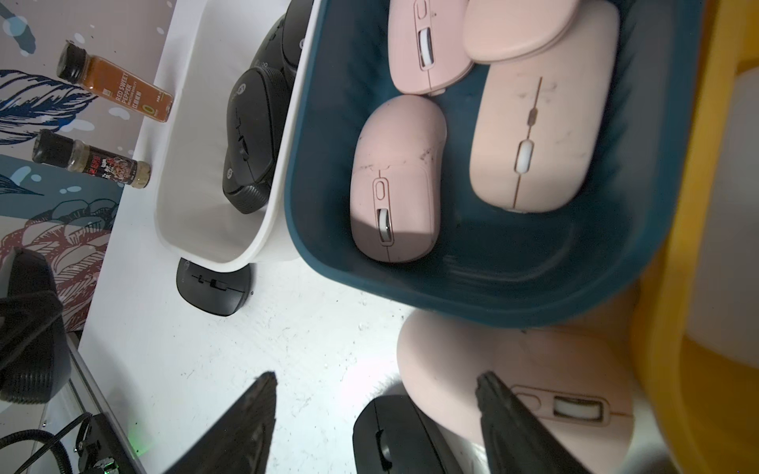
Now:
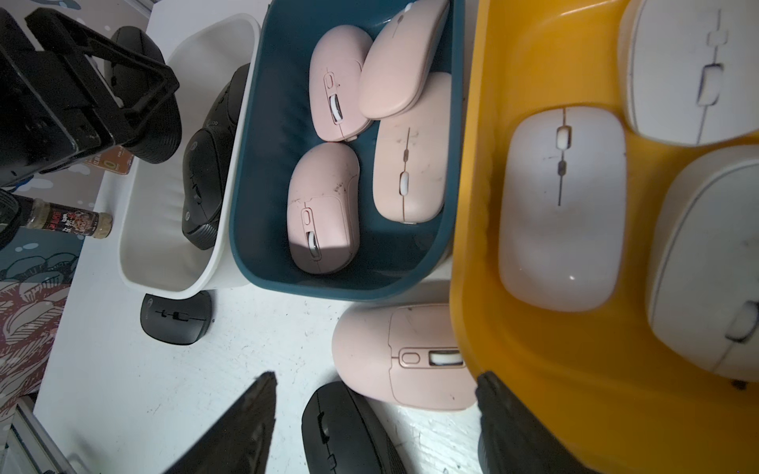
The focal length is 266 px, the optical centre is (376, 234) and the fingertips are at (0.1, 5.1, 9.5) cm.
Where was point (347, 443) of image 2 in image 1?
out of view
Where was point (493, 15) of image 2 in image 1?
out of view
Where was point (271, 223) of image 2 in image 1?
[332, 192]
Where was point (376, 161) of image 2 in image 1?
[479, 123]
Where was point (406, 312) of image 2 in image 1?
[518, 335]
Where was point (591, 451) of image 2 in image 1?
out of view
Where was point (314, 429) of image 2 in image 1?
[370, 447]
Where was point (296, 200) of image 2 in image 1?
[368, 166]
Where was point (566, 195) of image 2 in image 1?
out of view
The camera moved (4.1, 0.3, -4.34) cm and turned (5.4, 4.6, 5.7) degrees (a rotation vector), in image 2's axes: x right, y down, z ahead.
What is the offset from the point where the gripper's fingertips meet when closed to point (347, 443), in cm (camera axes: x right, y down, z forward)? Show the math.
Match in image 1: out of view, so can't triangulate
Estimated depth: about 17.0 cm
Right of the camera: about -1.9 cm
Down from the camera: about 12.5 cm
From the fingertips = (right, down, depth) - fingertips = (-1.9, 12.5, 17.0) - (0.1, 5.1, 9.5) = (-2.0, 7.4, 7.5) cm
Between the fingers? no
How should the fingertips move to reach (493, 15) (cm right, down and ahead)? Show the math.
Match in image 1: out of view, so can't triangulate
Estimated depth: about 14.4 cm
Right of the camera: about 6.4 cm
Down from the camera: about -11.1 cm
From the fingertips = (right, down, depth) - fingertips = (6.4, -11.1, 14.4) - (0.1, 5.1, 9.5) = (6.3, -16.2, 4.9) cm
Between the fingers? no
